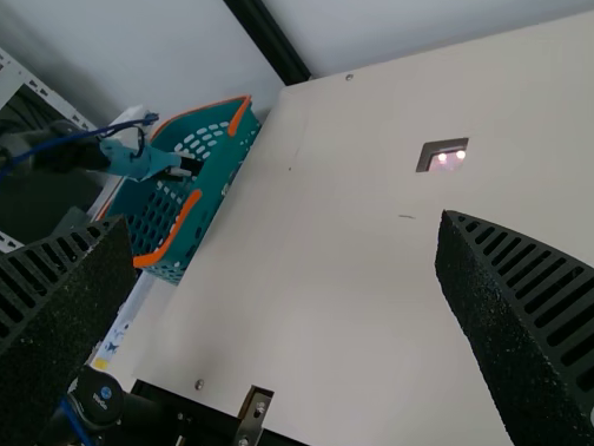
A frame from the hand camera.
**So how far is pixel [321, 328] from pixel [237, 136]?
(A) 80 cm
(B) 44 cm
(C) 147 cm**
(B) 44 cm

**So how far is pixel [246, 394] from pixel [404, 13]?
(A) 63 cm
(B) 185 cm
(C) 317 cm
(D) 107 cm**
(A) 63 cm

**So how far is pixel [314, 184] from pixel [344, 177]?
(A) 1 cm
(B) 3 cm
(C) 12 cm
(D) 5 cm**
(D) 5 cm

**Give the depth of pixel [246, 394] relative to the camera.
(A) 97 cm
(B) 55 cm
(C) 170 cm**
(B) 55 cm

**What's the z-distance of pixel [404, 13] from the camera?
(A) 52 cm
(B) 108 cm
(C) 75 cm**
(C) 75 cm

